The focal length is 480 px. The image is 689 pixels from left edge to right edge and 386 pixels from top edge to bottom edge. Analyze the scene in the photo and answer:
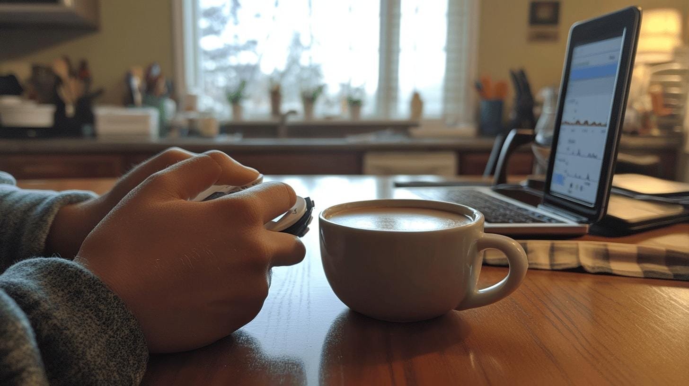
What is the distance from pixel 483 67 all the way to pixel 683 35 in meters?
1.15

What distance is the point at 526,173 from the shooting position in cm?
225

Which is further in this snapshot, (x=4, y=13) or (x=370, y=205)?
(x=4, y=13)

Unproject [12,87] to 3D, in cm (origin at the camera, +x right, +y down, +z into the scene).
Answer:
(-178, -57, 257)

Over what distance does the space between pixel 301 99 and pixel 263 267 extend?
8.51 feet

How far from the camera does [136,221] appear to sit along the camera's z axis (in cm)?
34

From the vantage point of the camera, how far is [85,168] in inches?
80.5

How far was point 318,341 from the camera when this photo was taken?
35cm

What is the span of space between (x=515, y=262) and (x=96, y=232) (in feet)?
1.01

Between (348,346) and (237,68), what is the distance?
9.01 ft

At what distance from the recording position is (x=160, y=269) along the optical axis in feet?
1.06

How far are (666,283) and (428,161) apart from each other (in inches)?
66.6

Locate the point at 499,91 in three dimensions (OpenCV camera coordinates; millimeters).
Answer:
(883, -580, 2746)

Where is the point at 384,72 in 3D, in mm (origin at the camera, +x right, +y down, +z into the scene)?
(239, -731, 2904)

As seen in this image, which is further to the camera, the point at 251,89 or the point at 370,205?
the point at 251,89

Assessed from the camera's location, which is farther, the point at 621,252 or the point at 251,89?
the point at 251,89

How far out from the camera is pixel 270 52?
2.86m

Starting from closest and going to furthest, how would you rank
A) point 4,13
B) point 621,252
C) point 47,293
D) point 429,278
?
point 47,293 < point 429,278 < point 621,252 < point 4,13

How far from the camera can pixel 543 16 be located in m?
2.80

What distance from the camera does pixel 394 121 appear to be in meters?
2.88

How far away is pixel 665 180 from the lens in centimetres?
84

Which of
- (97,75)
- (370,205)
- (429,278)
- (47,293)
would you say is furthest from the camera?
(97,75)

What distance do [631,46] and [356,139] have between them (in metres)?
1.84
